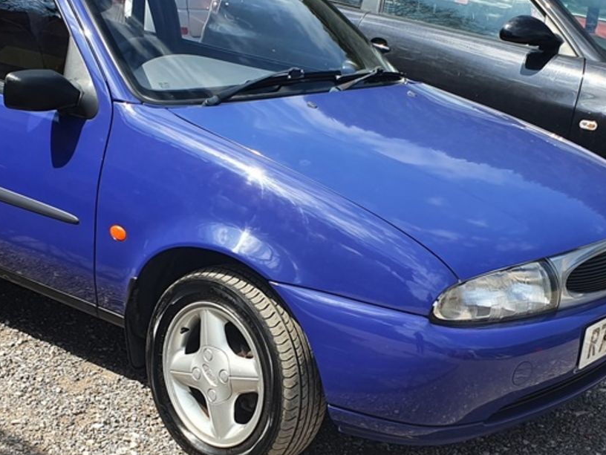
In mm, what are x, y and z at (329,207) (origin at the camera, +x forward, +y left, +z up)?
(3355, -74, 57)

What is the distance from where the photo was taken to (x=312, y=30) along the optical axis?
4597 millimetres

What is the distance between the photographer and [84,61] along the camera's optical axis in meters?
3.87

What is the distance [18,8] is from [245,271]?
1397 mm

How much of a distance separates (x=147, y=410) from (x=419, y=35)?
3424mm

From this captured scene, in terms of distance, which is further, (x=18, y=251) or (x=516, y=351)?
(x=18, y=251)

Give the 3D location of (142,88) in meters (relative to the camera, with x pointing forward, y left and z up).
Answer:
(3.80, 0.54, 0.46)

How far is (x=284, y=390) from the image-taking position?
3.38 metres

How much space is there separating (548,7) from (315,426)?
3.70m

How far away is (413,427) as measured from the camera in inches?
132

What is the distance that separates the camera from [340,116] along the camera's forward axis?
3953mm

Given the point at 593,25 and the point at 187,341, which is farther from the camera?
the point at 593,25

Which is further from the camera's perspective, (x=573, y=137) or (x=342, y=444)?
(x=573, y=137)

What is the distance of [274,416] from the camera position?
11.3ft

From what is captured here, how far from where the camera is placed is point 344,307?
3.29 meters

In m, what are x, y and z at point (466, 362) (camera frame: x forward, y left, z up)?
(3.25, -0.46, -0.38)

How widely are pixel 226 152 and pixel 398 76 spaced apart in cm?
131

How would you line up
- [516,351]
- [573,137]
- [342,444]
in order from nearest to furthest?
[516,351] → [342,444] → [573,137]

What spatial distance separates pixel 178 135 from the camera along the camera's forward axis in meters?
3.62

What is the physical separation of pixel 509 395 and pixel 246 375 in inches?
31.3

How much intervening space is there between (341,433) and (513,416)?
59cm

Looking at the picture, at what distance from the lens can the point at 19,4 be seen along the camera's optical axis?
4087 mm

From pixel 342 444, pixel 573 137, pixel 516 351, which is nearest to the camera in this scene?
pixel 516 351
